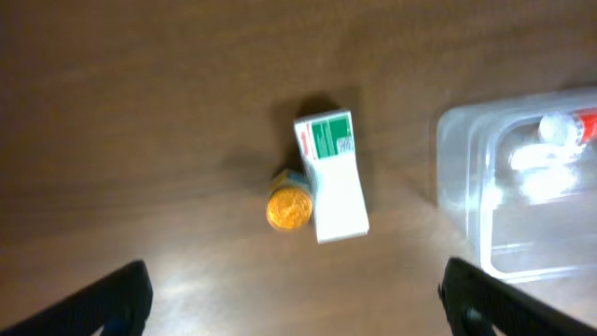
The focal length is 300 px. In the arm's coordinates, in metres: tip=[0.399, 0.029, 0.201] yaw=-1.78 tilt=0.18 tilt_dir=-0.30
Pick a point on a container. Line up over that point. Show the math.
Container: at (517, 181)
Going straight down, the gripper lands at: (295, 144)
Error right in the picture ≈ 0.235 m
Error up in the picture ≈ -0.038 m
Picture right, in the arm's axes = (cos(yaw), sin(yaw)) = (cos(-1.78), sin(-1.78)) = (-0.208, -0.978)
Picture up, in the arm's axes = (-sin(yaw), cos(yaw)) = (0.978, -0.208)
Move = error right * picture right + error up * picture up = 0.235 * (-0.208, -0.978) + (-0.038) * (0.978, -0.208) = (-0.086, -0.222) m
Goal = tip + move = (0.399, 0.029) + (-0.086, -0.222) = (0.313, -0.193) m
Length of the move = sqrt((-0.086)^2 + (-0.222)^2) = 0.238 m
Lined up to begin with (within 0.02 m)? 0.238 >= 0.02, so no
